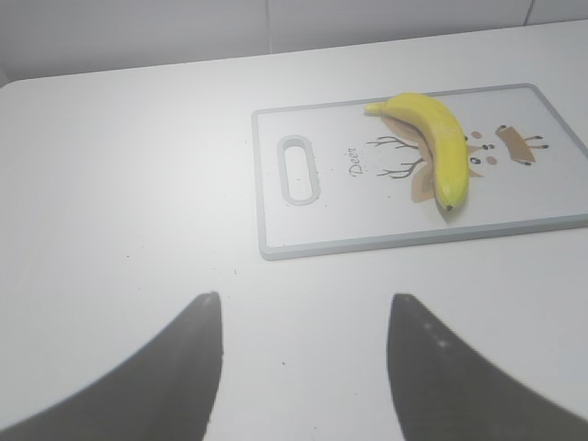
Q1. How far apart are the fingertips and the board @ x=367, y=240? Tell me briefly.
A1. Distance from the fingertips to the board @ x=367, y=240: 31.0 centimetres.

